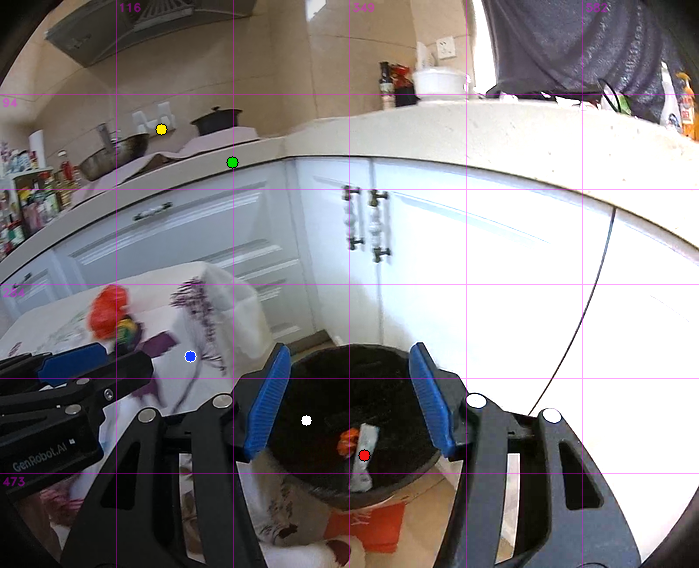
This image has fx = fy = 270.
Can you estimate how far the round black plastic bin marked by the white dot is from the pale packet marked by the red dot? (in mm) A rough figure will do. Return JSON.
{"value_mm": 112}
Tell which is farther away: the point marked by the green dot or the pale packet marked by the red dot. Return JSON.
{"value": "point marked by the green dot"}
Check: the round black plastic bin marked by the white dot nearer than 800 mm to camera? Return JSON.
{"value": true}
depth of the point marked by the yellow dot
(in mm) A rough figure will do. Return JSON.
{"value_mm": 797}
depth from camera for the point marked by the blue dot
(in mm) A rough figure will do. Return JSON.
{"value_mm": 262}
